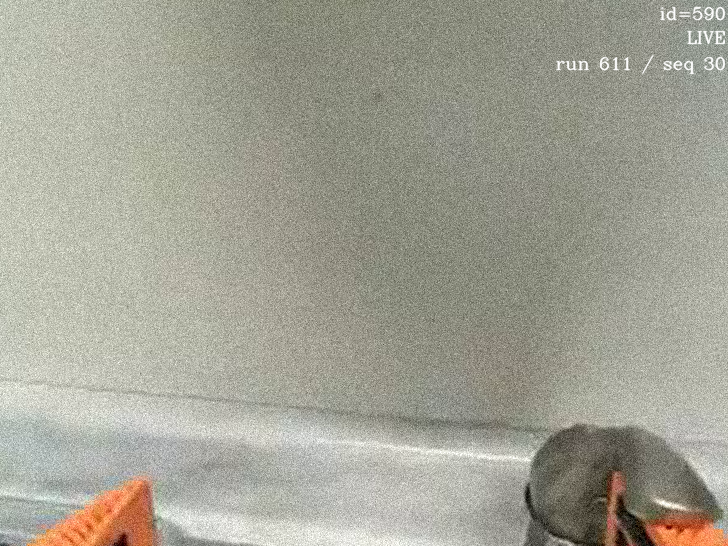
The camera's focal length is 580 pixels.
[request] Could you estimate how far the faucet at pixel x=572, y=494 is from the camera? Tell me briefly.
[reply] Approximately 20.6 cm.
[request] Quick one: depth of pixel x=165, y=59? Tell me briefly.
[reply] 26.7 cm from the camera.
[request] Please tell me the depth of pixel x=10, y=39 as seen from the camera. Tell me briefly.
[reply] Close to 27.5 cm.
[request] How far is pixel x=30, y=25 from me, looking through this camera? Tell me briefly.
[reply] Somewhere near 27.0 cm.
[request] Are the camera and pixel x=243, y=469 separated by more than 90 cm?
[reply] Nope.
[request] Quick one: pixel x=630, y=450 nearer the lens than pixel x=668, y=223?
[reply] Yep.
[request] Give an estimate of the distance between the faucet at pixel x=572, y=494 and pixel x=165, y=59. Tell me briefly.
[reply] roughly 25.0 cm
